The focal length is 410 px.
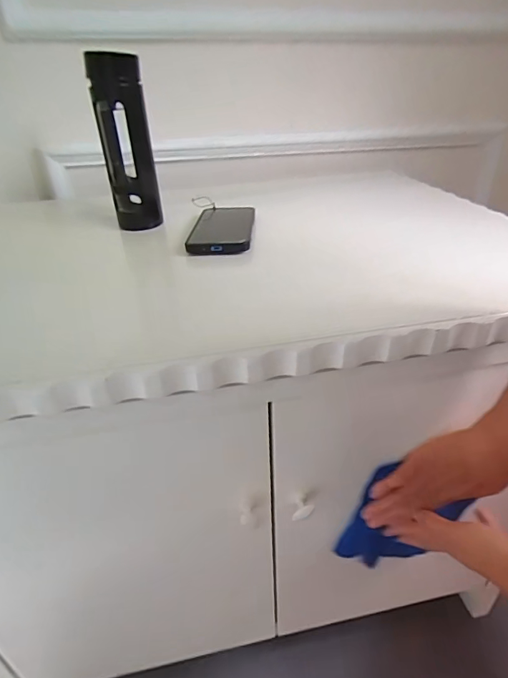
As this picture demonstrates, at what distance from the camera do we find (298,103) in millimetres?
911

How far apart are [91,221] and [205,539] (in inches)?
19.16

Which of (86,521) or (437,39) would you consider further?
(437,39)

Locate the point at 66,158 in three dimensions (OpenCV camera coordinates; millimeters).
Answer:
(-355, -340, 784)

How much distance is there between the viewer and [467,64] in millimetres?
831

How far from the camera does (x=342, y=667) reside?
0.70 meters

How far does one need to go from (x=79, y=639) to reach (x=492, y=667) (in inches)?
25.22

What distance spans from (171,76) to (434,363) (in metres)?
0.77

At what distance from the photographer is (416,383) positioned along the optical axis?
15.94 inches

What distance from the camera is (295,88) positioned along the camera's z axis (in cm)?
87.6

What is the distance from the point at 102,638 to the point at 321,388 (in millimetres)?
471

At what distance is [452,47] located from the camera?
0.81 metres

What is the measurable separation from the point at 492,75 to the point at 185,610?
43.72 inches

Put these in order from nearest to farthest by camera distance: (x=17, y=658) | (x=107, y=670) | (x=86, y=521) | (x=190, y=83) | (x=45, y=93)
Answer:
(x=86, y=521) < (x=17, y=658) < (x=107, y=670) < (x=45, y=93) < (x=190, y=83)

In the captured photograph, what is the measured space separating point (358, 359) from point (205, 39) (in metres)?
0.68

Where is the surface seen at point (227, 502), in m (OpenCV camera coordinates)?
(-0.030, 0.183, 0.464)

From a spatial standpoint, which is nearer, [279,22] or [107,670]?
[107,670]

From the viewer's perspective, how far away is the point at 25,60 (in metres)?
0.68

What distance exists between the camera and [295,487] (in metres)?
0.46

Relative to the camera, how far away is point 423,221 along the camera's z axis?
639mm

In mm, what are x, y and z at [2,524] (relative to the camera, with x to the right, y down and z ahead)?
(-254, 188, 420)

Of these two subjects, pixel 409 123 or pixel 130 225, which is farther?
pixel 409 123

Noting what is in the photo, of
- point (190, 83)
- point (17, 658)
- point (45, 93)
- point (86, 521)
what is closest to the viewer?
point (86, 521)
